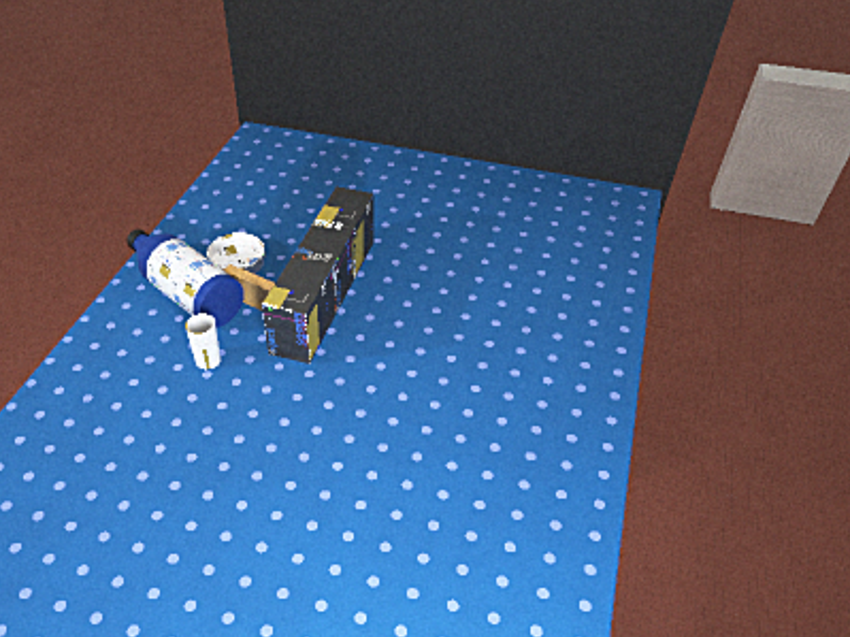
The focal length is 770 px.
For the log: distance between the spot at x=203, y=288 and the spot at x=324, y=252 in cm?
15.5
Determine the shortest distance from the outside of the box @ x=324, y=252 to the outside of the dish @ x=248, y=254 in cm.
7.4
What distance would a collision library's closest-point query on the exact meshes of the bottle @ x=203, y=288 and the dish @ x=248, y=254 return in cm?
1.9
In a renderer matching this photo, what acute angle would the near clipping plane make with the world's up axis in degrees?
43
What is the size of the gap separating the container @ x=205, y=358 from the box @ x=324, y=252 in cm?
5.7
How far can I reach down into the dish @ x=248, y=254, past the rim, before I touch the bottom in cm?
1.7
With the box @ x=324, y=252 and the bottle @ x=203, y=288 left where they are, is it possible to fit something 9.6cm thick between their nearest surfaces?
no
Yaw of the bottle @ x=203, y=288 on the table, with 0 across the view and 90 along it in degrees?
41
